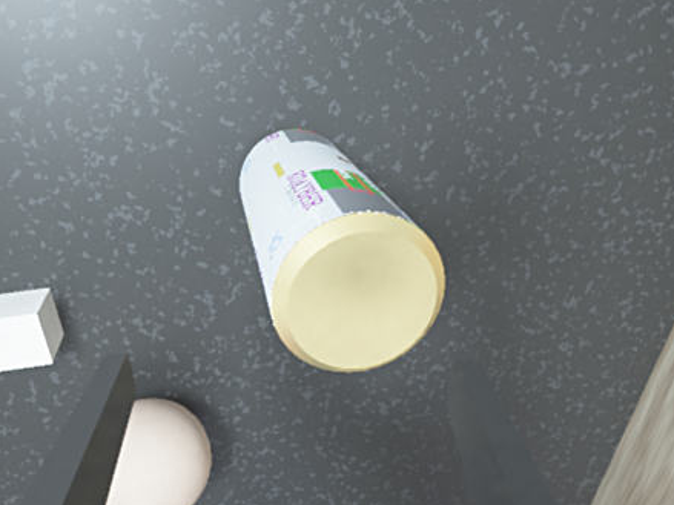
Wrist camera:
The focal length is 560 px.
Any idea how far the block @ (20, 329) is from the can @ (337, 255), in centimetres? about 18.1 centimetres
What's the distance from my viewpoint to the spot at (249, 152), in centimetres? about 27.4 centimetres
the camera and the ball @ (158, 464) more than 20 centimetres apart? yes
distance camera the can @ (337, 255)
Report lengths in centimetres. about 15.7 centimetres
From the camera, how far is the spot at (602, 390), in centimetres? about 39.0 centimetres
